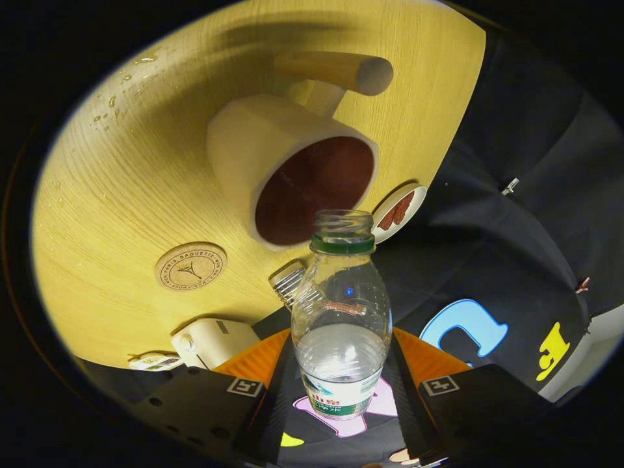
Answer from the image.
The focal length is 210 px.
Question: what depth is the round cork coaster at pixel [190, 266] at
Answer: around 22.8 centimetres

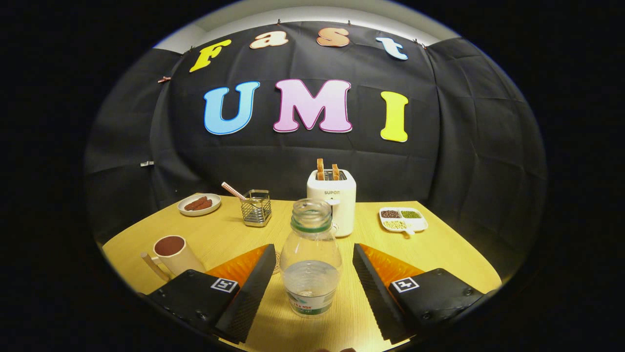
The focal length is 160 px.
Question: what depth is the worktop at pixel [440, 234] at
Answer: around 34.4 centimetres

